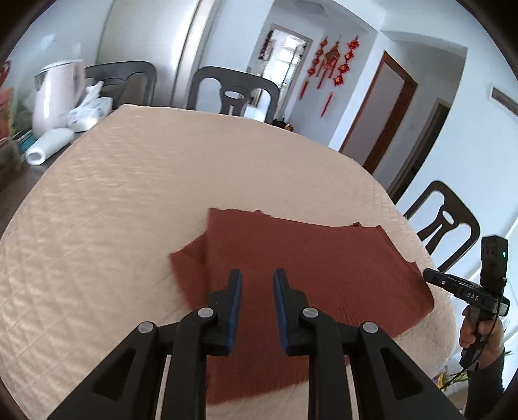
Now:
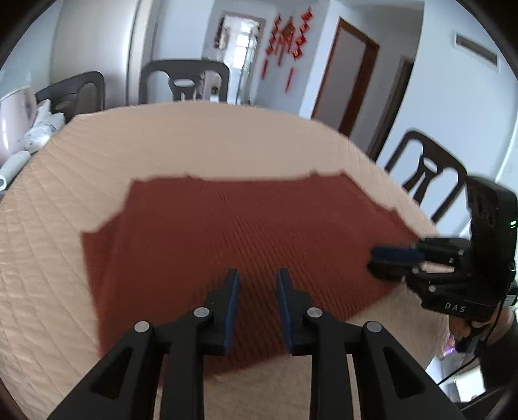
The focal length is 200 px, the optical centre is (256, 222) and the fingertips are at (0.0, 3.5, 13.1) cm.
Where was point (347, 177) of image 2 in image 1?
[382, 231]
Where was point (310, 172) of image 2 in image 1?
[354, 223]
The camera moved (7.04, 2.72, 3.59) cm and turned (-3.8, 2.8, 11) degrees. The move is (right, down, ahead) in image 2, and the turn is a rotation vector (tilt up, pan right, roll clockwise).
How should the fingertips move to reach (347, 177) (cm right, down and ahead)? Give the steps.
Same point in image 1: (382, 231)
Lens distortion: too large to triangulate
Depth by eye: about 30.5 cm
Right of the camera: about 15.3 cm
Down from the camera: about -7.4 cm
Offset = (right, down, depth) - fingertips = (15.3, -7.4, 30.5) - (0.0, 3.5, 13.1) = (15.3, -10.9, 17.4) cm
Between the fingers? no
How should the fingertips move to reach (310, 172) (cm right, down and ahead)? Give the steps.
Same point in image 1: (354, 223)
Lens distortion: too large to triangulate
Depth by eye: about 31.9 cm
Right of the camera: about 9.2 cm
Down from the camera: about -8.4 cm
Offset = (right, down, depth) - fingertips = (9.2, -8.4, 31.9) - (0.0, 3.5, 13.1) = (9.2, -11.9, 18.8) cm
Between the fingers? no
